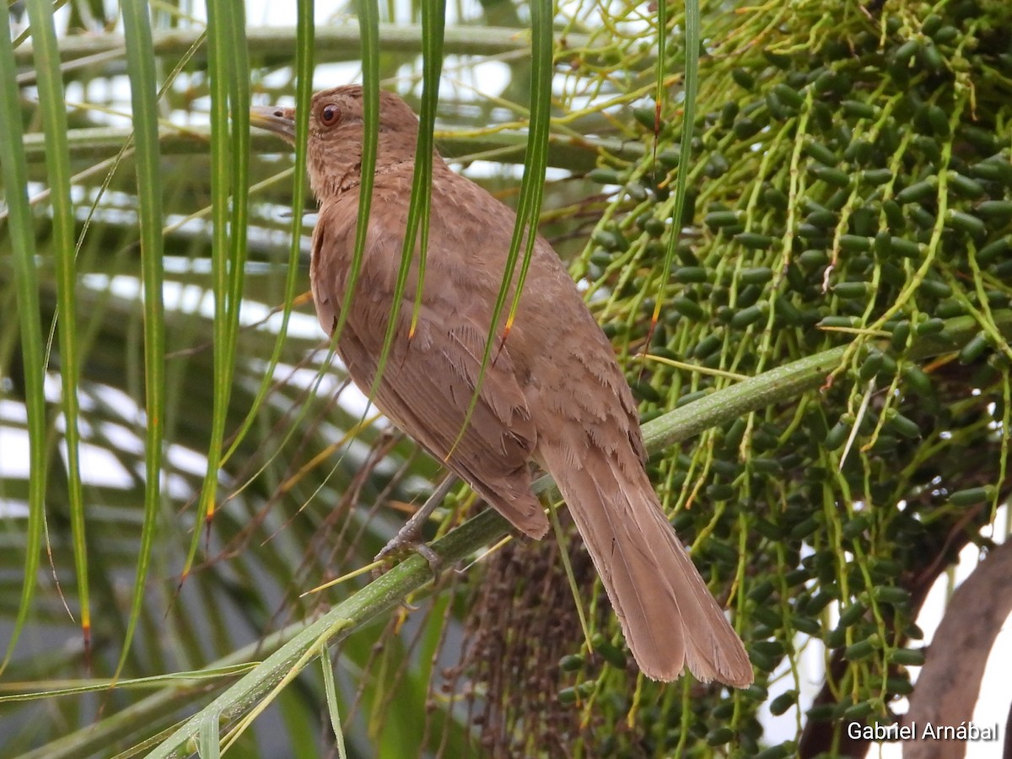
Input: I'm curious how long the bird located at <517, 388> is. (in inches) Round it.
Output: 9
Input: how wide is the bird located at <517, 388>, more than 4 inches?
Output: Nope.
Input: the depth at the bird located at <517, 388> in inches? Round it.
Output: 22
